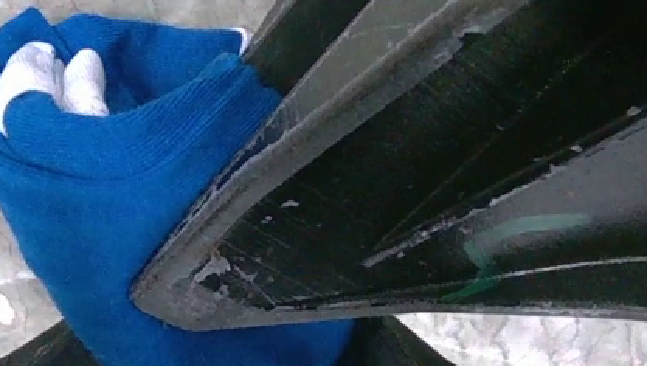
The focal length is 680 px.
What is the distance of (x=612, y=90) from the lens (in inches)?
2.98

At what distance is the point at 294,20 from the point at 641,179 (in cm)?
5.6

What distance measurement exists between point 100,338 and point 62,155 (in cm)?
3.4

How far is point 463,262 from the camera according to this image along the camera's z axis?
9.7cm

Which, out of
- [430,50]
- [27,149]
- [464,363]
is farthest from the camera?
[464,363]

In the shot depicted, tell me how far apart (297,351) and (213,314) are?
0.023 m

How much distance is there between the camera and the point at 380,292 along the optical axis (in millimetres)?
100

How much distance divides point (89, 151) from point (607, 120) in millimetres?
62

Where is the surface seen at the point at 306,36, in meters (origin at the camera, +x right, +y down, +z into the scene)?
(-0.003, -0.023, 0.111)

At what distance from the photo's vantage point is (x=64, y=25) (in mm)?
115

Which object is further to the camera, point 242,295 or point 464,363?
point 464,363

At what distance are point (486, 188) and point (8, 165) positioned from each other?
2.47 inches

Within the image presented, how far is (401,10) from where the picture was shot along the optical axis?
0.071m

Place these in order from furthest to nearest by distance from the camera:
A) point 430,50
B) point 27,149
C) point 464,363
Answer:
point 464,363, point 27,149, point 430,50

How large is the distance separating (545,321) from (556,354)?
0.013 m

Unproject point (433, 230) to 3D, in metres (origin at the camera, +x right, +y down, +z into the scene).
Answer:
(0.014, 0.006, 0.091)

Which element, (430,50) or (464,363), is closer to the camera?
(430,50)

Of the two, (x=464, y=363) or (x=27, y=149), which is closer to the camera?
(x=27, y=149)

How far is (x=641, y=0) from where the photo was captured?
7.3cm

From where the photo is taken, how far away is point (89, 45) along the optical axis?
11.3 cm

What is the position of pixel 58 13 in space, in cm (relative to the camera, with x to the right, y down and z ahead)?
(-4.8, -3.0, 11.9)

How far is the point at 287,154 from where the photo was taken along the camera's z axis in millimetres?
80

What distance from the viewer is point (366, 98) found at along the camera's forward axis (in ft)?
0.233
